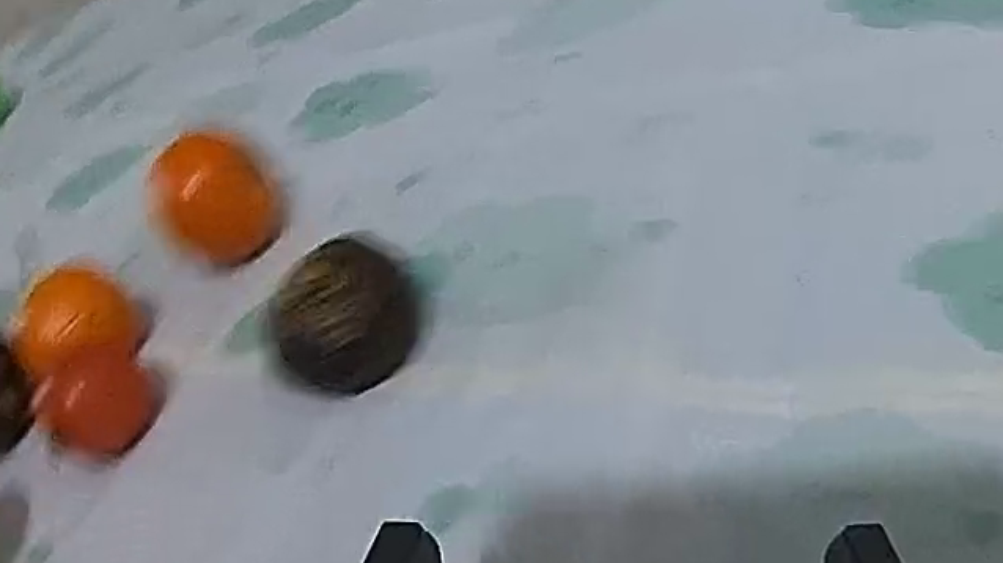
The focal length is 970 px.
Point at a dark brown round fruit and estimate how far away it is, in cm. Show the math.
Position in the image: (348, 313)
Endpoints: (283, 367), (403, 270)
Apparent size = sqrt((403 - 283)**2 + (367 - 270)**2) = 154 px
Real size ~ 3.5 cm
Depth = focal length * real size / apparent size = 970 * 3.5 / 154 = 22.0 cm
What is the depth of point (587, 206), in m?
0.237
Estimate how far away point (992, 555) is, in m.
0.135
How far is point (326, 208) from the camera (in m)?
0.287
